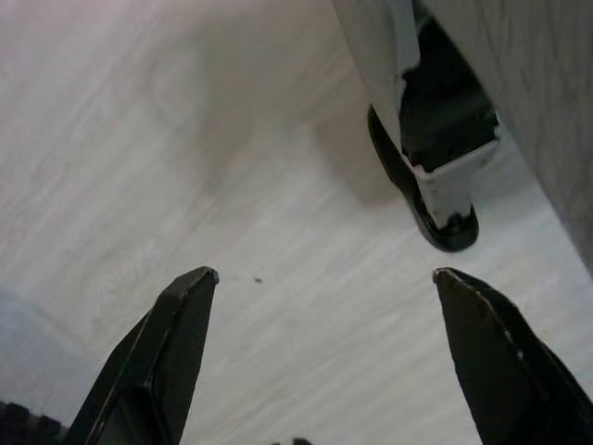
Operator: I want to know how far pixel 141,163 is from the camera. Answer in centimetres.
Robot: 50.7 cm
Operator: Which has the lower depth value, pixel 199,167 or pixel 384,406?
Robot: pixel 199,167
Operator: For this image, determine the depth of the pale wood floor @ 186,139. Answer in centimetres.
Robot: 49.1 cm
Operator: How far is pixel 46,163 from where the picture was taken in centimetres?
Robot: 51.5 cm
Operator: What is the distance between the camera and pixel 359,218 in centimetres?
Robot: 50.4 cm
